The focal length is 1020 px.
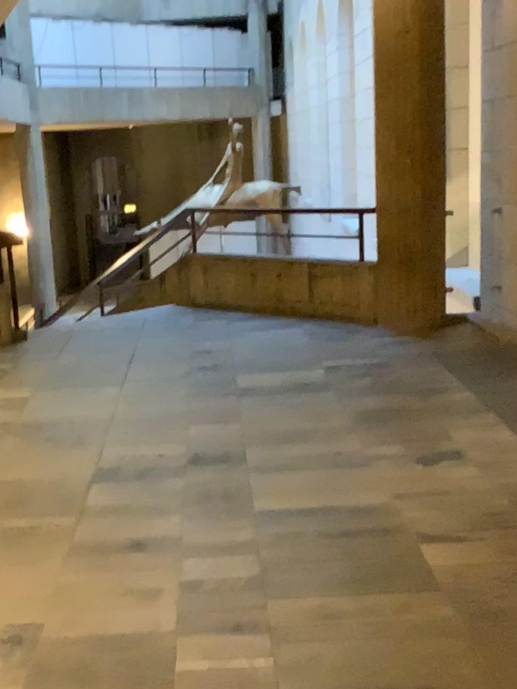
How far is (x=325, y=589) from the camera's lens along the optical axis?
139 inches

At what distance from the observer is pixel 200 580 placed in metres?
3.64

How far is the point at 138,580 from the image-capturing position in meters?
3.65

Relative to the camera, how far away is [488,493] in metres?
4.36

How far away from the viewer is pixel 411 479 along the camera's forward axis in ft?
14.9
